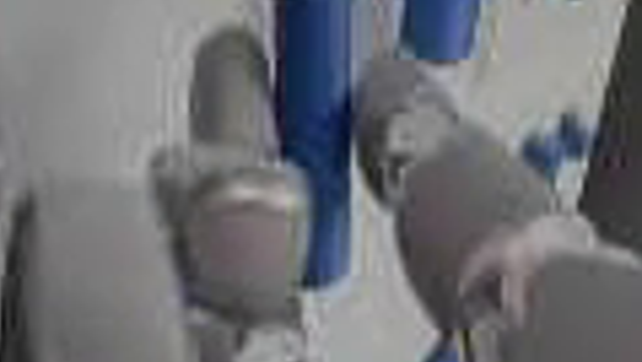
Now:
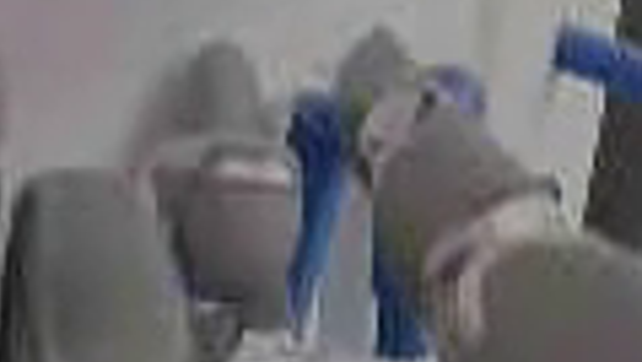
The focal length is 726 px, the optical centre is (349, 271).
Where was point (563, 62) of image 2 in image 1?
out of view
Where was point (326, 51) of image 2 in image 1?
out of view
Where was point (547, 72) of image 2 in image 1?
out of view
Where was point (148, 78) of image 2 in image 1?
out of view
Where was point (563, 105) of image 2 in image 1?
out of view
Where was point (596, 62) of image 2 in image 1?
out of view
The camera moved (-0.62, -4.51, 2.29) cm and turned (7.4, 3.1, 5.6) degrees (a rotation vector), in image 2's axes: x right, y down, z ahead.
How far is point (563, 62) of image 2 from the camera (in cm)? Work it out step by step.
Same point in image 1: out of view, so can't triangulate
Depth ≈ 27.6 cm
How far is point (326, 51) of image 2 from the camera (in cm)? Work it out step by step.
Same point in image 1: out of view, so can't triangulate
Depth ≈ 17.4 cm
